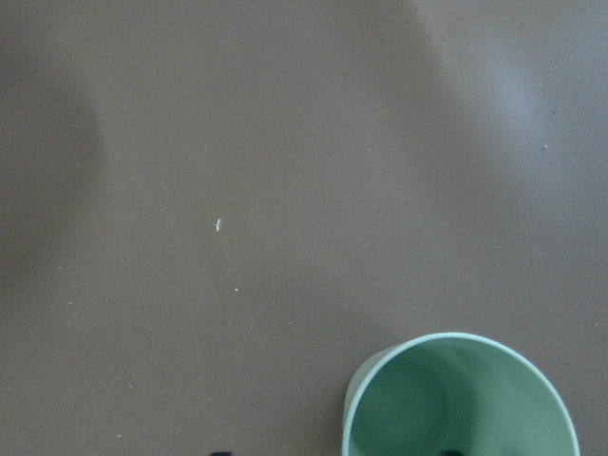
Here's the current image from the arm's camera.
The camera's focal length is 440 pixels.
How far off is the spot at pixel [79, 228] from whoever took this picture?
Looks like 9.1 inches.
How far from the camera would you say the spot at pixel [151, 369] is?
It's roughly 8.5 inches from the lens.
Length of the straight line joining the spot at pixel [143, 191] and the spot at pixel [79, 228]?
Around 1.5 inches.
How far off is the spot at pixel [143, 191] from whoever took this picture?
About 9.3 inches.
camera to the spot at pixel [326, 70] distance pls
Depth: 10.1 inches.
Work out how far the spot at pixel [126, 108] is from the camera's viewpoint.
It's about 9.8 inches away.
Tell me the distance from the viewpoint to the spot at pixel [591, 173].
9.6 inches, roughly.
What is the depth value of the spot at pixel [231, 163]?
It's about 9.5 inches away.
